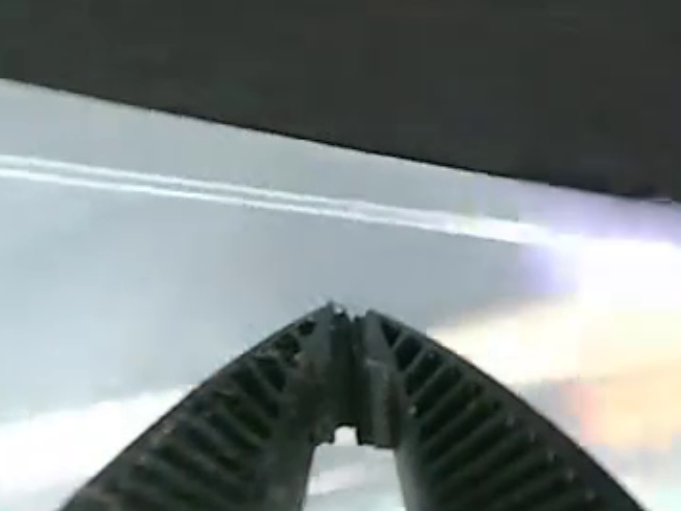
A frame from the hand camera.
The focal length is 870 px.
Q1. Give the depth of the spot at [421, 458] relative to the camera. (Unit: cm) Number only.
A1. 10.4

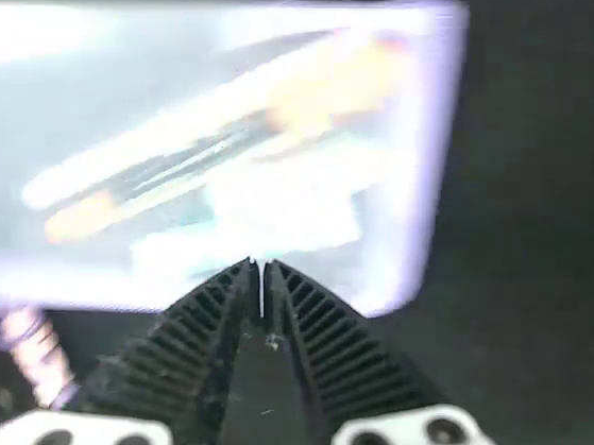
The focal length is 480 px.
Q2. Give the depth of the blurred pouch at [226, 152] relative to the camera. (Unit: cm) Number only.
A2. 19.0

